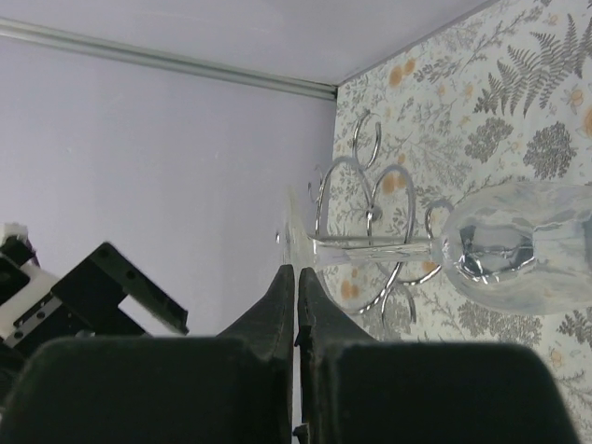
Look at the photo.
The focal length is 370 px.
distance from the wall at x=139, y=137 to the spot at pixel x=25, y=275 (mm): 571
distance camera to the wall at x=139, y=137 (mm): 815
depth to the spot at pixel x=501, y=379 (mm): 31
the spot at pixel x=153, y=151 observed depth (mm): 829
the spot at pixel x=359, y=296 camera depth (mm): 766
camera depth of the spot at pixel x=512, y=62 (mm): 457
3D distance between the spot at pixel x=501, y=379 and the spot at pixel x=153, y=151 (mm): 884
